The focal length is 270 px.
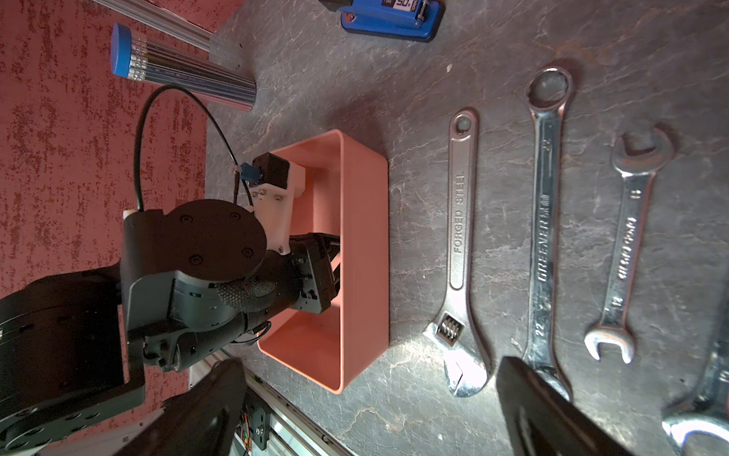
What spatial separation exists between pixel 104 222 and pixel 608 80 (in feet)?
2.892

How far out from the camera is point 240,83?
0.515m

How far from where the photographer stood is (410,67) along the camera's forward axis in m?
0.307

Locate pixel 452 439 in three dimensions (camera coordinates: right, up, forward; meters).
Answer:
(0.087, -0.194, 0.275)

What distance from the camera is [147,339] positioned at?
0.172m

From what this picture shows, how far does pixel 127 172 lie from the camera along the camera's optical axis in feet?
2.117

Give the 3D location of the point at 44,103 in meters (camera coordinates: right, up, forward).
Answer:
(-0.643, 0.233, 0.546)

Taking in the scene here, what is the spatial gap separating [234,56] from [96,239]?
0.489 meters

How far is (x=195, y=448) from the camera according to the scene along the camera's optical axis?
7.8cm

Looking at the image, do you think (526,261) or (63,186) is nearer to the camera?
(526,261)

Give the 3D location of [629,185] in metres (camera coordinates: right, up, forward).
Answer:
(0.184, 0.027, 0.188)

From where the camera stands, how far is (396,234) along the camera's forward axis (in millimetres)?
320

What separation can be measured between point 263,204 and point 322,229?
0.453ft

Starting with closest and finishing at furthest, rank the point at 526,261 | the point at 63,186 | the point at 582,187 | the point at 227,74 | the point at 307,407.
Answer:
the point at 582,187, the point at 526,261, the point at 307,407, the point at 227,74, the point at 63,186

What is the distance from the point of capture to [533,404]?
7.7cm

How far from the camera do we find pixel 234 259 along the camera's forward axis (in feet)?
0.543

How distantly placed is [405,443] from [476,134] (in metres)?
0.315

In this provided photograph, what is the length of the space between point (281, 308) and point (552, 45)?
31.3 cm

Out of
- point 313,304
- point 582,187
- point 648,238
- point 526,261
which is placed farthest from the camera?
point 313,304

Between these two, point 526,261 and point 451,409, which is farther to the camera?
point 451,409

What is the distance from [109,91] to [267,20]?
412 mm

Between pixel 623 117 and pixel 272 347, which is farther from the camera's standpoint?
pixel 272 347

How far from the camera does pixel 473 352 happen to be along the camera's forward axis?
9.80 inches
